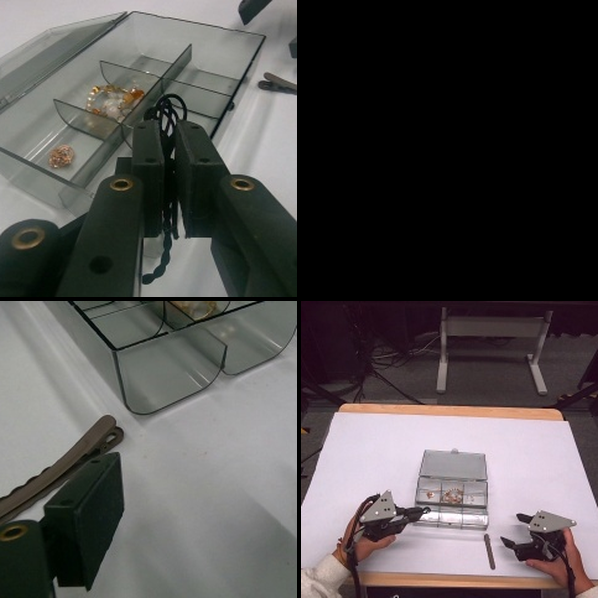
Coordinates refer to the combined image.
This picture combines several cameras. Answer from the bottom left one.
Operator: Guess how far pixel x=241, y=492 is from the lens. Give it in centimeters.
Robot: around 11.6 cm
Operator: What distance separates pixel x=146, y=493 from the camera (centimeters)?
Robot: around 12.0 cm
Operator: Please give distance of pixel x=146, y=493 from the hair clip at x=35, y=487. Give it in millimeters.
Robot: around 47 mm
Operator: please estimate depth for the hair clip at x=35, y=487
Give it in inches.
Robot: around 4.9 in
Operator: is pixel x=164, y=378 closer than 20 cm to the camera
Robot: yep
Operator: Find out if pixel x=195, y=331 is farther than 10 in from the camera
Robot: nope
